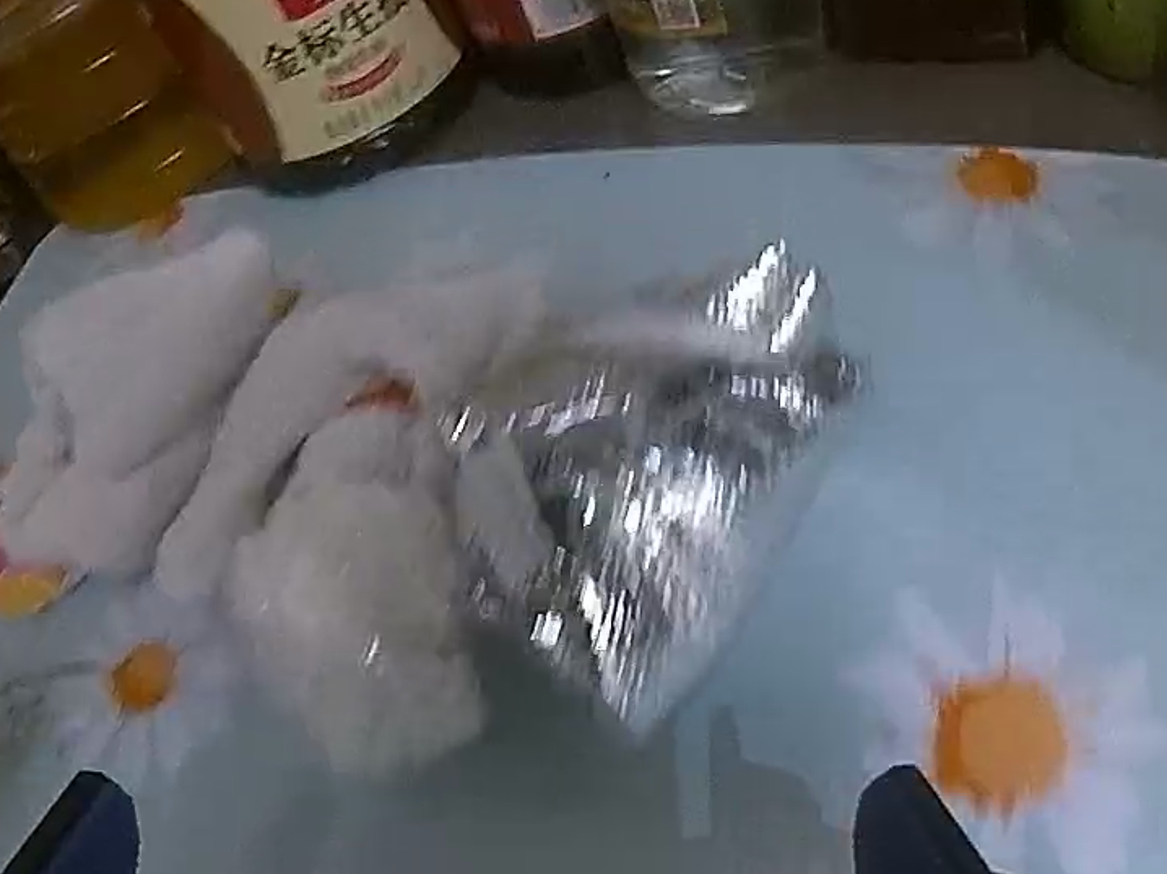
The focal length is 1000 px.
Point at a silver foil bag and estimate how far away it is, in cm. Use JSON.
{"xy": [639, 460], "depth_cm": 16.4}
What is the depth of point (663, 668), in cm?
16.8
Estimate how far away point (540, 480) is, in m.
0.166
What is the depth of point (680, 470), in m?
0.164
